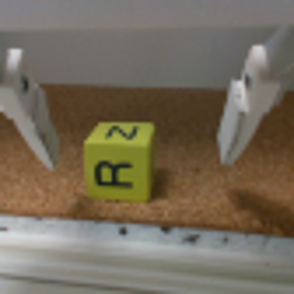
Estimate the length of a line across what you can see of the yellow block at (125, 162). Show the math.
Physical span ~ 3.4 cm
Edges: (85, 162), (148, 162)
Span in pixels = 148 - 85 = 63 px
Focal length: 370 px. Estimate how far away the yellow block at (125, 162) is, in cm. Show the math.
Depth = focal length * physical span / span in pixels = 370 * 3.4 / 63 = 20.0 cm
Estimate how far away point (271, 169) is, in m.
0.241
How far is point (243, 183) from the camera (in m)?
0.223
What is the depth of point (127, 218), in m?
0.189
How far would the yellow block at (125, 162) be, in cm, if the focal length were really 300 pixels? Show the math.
Depth = focal length * physical span / span in pixels = 300 * 3.4 / 63 = 16.2 cm
